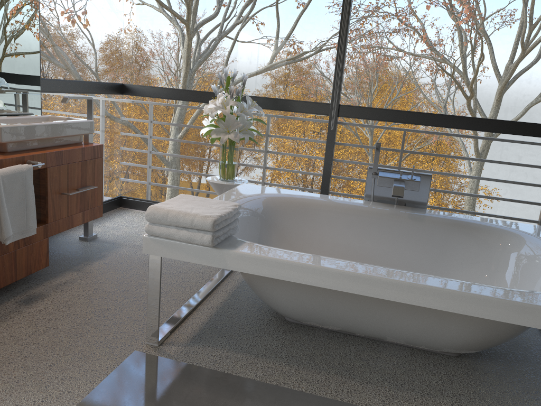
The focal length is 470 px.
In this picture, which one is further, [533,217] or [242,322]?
[533,217]

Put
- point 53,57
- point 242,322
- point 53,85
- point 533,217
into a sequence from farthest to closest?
point 53,57 → point 533,217 → point 53,85 → point 242,322

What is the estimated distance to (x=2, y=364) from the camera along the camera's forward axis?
184cm

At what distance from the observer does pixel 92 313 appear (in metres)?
2.30

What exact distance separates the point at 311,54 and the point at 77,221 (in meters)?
14.0

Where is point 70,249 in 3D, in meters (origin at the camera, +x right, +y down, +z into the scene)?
(-1.32, 0.34, 3.10)

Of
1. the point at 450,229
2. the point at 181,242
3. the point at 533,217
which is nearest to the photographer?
the point at 181,242

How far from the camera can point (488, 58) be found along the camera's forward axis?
4.78 metres

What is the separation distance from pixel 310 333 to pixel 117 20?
5388 millimetres

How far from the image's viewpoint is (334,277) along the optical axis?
70.3 inches

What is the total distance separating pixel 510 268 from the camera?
2.52 m

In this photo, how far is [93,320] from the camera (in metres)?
2.24

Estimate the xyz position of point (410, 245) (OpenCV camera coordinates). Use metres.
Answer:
(0.83, 0.28, 2.77)

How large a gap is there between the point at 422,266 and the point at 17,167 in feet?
7.28

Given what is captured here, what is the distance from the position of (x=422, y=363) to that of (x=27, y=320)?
1.83 metres

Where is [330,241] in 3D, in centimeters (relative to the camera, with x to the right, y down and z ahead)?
(37, 26, 287)

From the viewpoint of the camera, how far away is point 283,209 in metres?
2.91

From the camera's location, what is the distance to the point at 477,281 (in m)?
2.61

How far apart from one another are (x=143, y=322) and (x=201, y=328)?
279mm

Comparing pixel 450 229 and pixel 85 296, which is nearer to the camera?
pixel 85 296

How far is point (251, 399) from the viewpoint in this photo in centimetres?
177

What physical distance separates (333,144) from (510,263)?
1.53 meters

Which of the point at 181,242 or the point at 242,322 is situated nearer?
the point at 181,242
